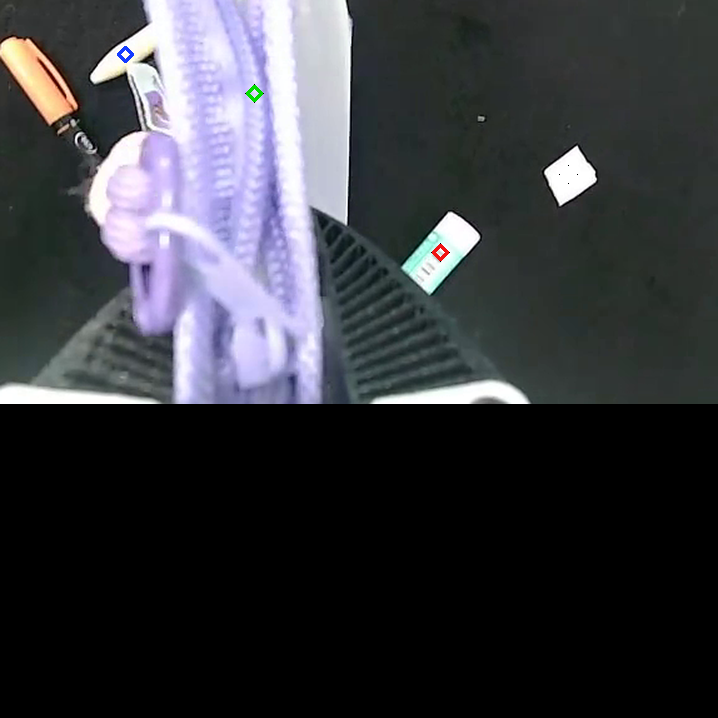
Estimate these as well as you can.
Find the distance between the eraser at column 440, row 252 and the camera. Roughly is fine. Roughly 28 cm from the viewpoint.
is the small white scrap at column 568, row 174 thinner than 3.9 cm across Yes
